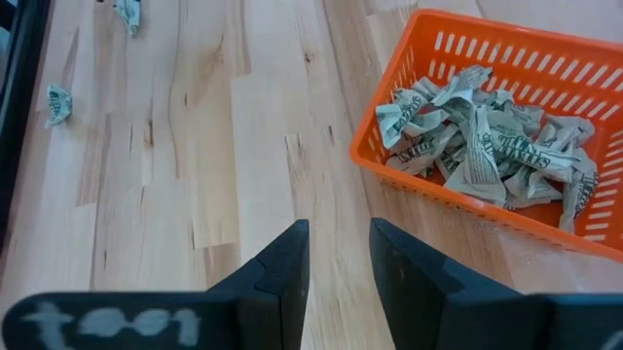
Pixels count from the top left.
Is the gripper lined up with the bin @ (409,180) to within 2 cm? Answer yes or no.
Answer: No.
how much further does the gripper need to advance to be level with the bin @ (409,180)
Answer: 6.0 cm.
